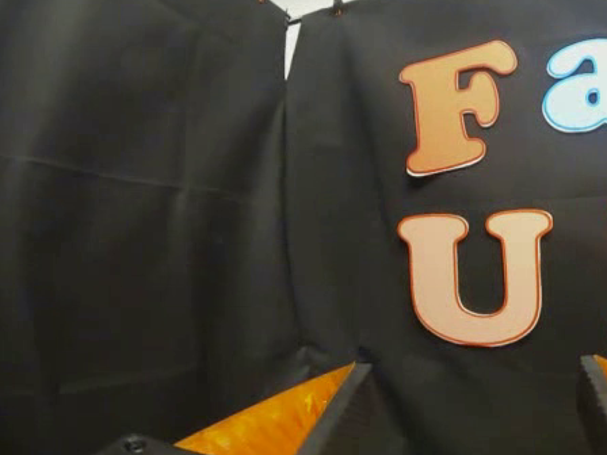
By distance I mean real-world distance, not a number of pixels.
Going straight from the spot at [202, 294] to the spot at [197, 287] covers 0.018 metres.
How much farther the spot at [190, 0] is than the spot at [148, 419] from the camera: 0.144 metres.
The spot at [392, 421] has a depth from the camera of 0.833 metres.
